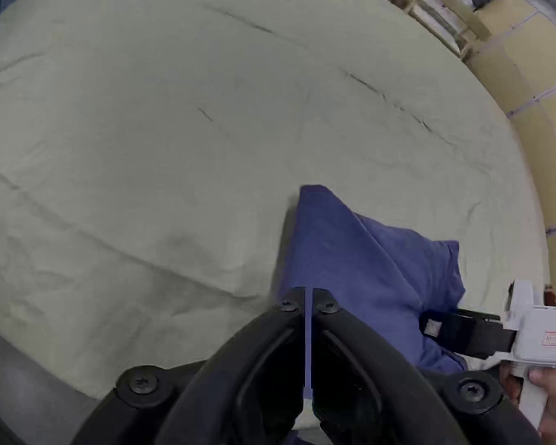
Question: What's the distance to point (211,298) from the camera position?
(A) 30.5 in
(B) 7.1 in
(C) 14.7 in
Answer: B

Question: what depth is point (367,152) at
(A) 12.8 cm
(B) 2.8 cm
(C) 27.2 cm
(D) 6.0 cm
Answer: C

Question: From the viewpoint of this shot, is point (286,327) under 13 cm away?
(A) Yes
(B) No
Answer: A

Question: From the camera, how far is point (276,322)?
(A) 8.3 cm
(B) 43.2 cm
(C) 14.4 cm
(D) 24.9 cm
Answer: A

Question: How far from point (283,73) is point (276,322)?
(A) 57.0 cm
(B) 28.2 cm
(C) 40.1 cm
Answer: B

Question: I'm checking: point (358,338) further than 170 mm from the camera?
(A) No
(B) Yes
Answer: A

